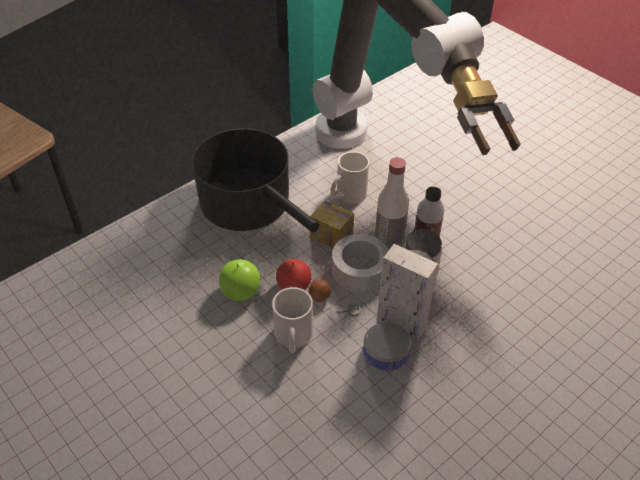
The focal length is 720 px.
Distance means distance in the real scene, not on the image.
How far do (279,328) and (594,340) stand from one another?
578 mm

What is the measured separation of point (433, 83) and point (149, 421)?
1130mm

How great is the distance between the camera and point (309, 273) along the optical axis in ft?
4.496

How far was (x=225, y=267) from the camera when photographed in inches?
53.31

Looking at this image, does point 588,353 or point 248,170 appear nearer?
point 588,353

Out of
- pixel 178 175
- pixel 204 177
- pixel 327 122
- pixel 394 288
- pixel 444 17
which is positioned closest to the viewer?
pixel 394 288

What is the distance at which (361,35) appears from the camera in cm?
146.1

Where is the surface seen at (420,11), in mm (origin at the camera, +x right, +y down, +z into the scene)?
(187, -426, 1343)

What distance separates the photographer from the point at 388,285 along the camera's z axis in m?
1.255

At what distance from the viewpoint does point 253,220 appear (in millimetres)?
1490

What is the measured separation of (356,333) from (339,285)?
0.118m

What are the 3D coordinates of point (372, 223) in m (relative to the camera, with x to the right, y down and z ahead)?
(0.111, -0.035, 1.525)

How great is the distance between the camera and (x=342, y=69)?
1.541 meters

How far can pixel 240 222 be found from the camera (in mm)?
1489

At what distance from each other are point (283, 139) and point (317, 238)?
0.338 metres

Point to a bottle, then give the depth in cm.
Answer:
(393, 206), 135.2 cm

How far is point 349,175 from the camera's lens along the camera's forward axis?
150.5 cm

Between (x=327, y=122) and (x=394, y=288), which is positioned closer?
(x=394, y=288)
